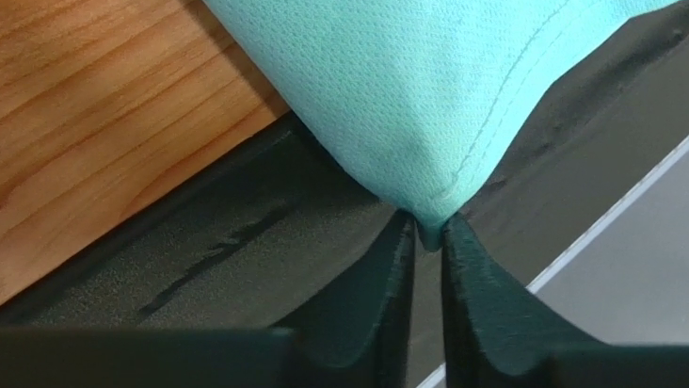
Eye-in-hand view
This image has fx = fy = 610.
**Question:** In the actual world, the surface at (148, 364) is how far from the surface at (483, 87) in centimetres?
**Answer:** 11.0 centimetres

**Question:** In the actual world, the surface at (5, 3) is how far from the surface at (267, 97) in centimetres?
**Answer:** 4.7 centimetres

**Question:** In the actual world, the surface at (187, 231) is how far from the surface at (122, 294) in centimetres?
**Answer:** 1.7 centimetres

